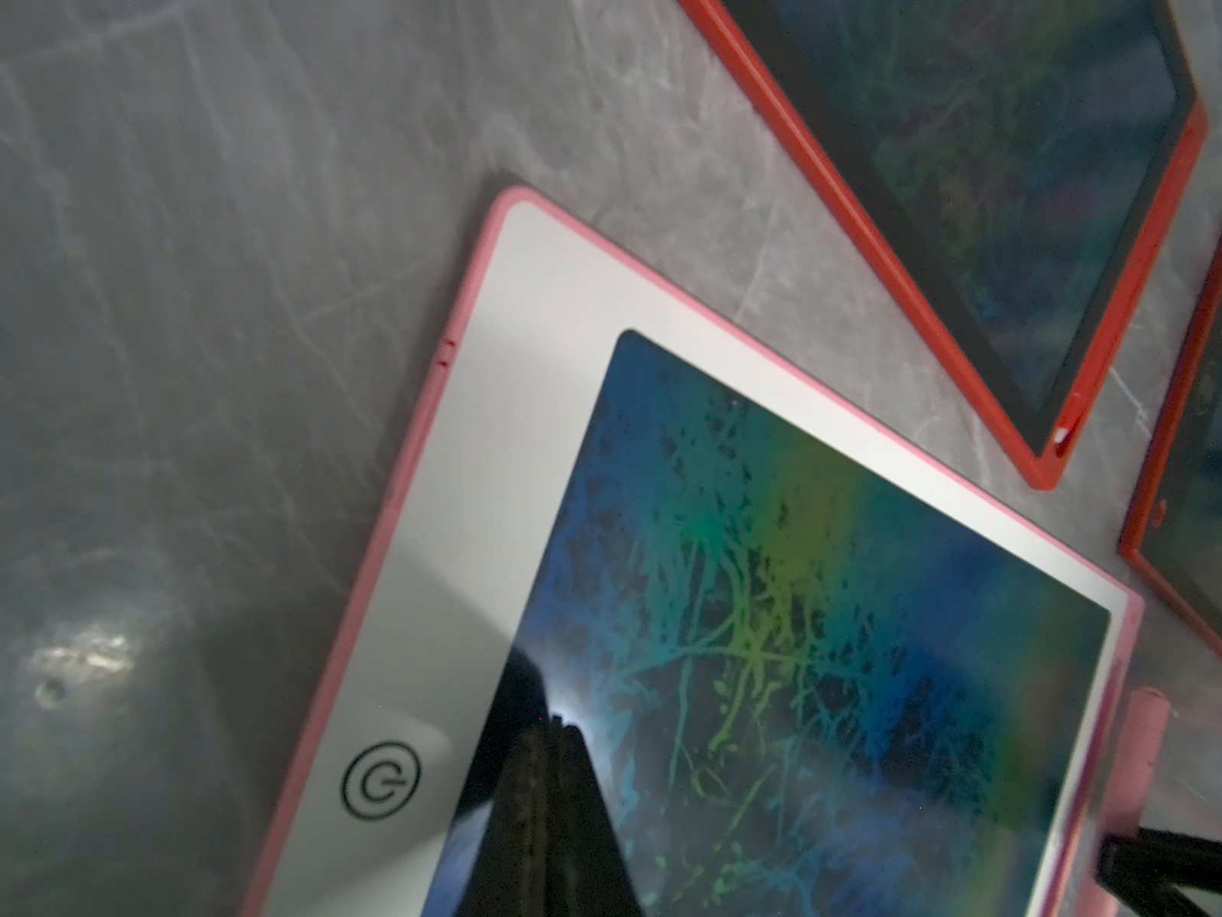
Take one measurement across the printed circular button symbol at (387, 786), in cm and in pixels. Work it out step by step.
Real size ≈ 1.1 cm
Edges: (357, 756), (404, 804)
Size in the image = √((404 − 357)² + (804 − 756)²) = 67 px
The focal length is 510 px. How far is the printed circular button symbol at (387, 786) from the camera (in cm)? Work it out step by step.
Distance from the camera = focal length × real size / size in the image = 510 × 1.1 / 67 = 8.4 cm
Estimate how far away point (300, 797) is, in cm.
8.0
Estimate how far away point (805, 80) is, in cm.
10.3
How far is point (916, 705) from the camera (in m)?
0.141
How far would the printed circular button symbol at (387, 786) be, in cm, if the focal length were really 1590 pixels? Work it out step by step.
Distance from the camera = focal length × real size / size in the image = 1590 × 1.1 / 67 = 26.1 cm
